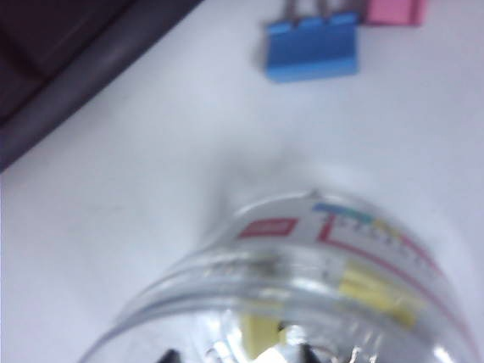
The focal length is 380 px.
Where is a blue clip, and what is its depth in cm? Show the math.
Location: (312, 47)
Edge pixels: (265, 53), (357, 43)
Size in pixels = sqrt((357 - 265)^2 + (53 - 43)^2) = 93 px
True size: about 2.5 cm
Distance = focal length * true size / size in pixels = 380 * 2.5 / 93 = 10.2 cm
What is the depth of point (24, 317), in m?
0.174
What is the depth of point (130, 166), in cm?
13.8
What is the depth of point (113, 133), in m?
0.136
